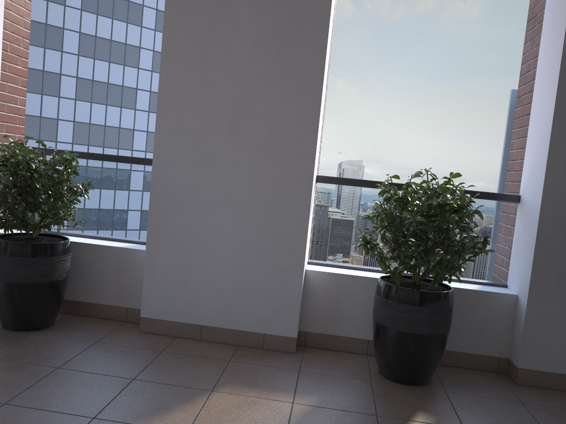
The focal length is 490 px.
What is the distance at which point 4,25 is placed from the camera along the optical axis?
3467mm

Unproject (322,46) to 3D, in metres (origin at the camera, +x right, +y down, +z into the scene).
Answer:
(0.23, -0.97, 2.87)

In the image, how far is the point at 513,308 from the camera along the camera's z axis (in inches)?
118

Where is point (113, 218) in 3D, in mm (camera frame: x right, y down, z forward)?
(-1191, 49, 3445)

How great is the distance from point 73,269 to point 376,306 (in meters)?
2.01

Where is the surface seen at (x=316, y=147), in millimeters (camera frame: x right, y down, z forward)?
(198, -385, 2907)

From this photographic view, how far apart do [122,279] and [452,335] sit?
2154mm

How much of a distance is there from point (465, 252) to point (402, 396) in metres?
0.82

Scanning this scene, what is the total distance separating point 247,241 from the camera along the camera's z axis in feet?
9.82

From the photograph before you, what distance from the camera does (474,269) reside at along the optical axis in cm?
319

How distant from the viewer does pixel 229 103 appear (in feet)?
9.68

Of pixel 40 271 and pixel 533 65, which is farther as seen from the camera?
pixel 533 65

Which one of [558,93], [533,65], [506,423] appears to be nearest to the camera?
[506,423]

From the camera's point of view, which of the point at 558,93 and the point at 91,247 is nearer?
the point at 558,93

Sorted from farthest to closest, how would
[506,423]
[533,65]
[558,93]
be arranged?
1. [533,65]
2. [558,93]
3. [506,423]

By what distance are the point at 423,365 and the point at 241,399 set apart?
3.29 ft

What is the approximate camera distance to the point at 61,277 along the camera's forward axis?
2990mm

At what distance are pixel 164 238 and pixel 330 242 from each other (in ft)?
3.56

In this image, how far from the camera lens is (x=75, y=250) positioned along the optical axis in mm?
3284

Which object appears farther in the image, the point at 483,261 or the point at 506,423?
the point at 483,261

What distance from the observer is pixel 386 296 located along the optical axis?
2690 millimetres

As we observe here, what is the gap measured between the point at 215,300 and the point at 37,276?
104 cm

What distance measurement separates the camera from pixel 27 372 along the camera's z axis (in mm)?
2394
